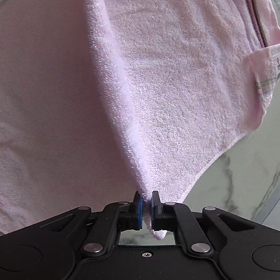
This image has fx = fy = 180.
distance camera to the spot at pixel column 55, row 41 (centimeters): 10
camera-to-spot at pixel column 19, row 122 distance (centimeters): 11
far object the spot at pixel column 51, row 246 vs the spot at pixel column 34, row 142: spot at pixel column 34, row 142
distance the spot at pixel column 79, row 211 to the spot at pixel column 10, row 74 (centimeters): 10
